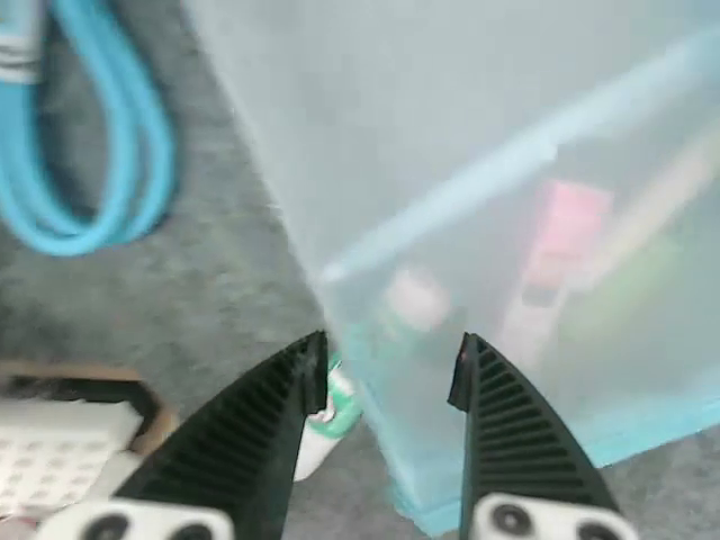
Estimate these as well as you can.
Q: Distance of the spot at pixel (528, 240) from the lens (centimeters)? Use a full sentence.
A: The z-distance from the camera to the spot at pixel (528, 240) is 15.8 centimeters.
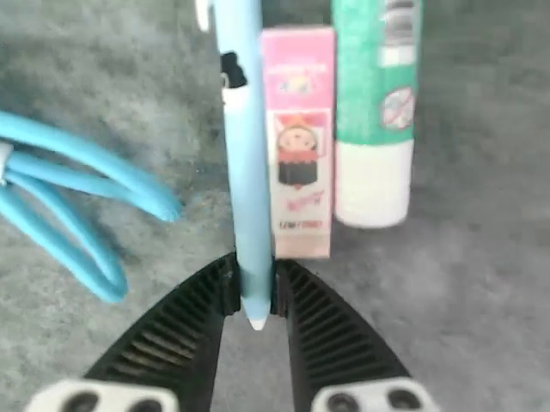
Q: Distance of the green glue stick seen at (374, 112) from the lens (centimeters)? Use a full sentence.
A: The z-distance from the camera to the green glue stick seen at (374, 112) is 9.4 centimeters.
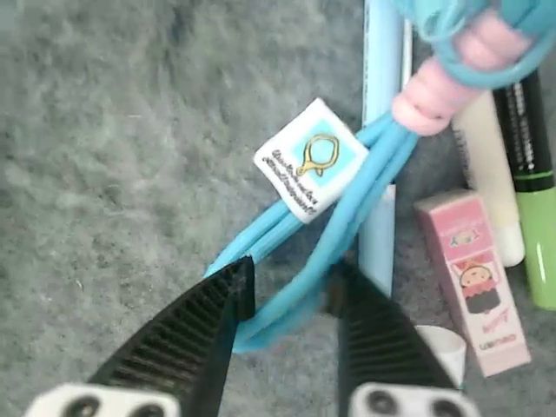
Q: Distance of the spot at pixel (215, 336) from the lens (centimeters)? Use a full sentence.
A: The z-distance from the camera to the spot at pixel (215, 336) is 9.5 centimeters.
